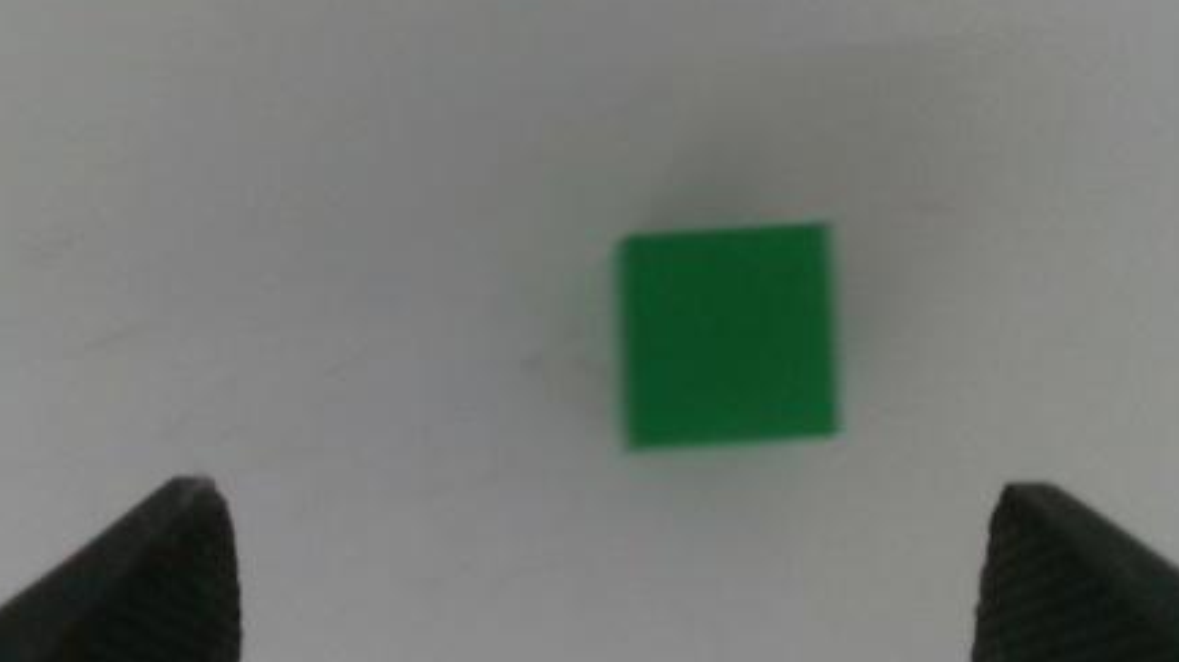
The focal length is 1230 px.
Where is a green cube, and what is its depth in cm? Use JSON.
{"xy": [728, 339], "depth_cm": 31.5}
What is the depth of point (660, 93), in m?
0.348
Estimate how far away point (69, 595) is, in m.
0.090
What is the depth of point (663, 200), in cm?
34.5
